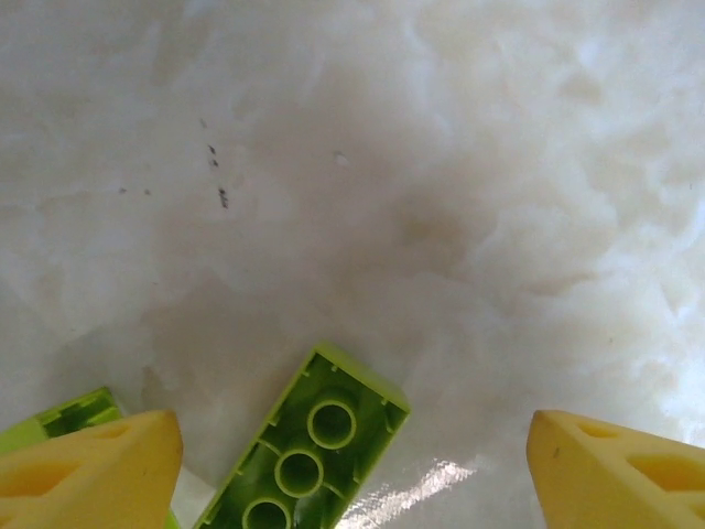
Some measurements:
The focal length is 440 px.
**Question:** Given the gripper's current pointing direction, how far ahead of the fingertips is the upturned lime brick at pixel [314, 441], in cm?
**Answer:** 2.0

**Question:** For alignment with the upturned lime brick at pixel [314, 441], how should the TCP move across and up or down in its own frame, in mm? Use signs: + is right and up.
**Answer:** (-11, -24)

